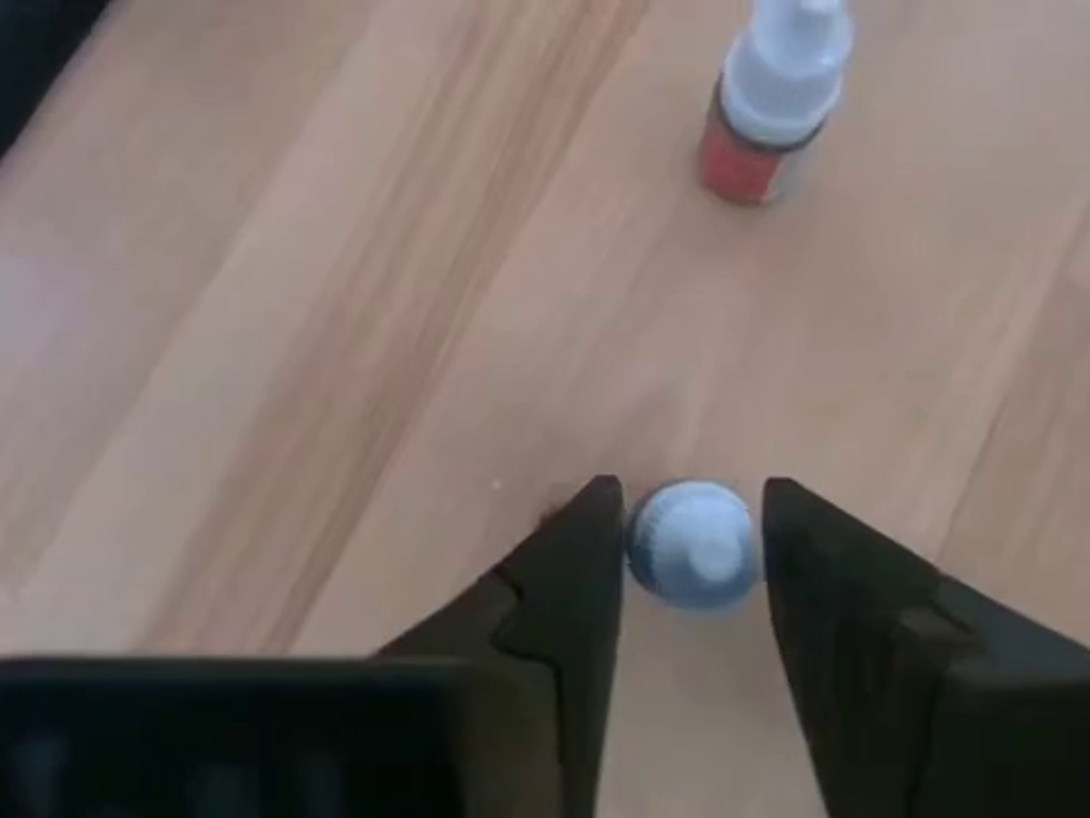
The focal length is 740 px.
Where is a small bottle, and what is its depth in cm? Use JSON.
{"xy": [775, 92], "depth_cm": 10.6}
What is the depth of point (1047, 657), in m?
0.061
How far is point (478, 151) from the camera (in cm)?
14.1
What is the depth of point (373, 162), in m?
0.140
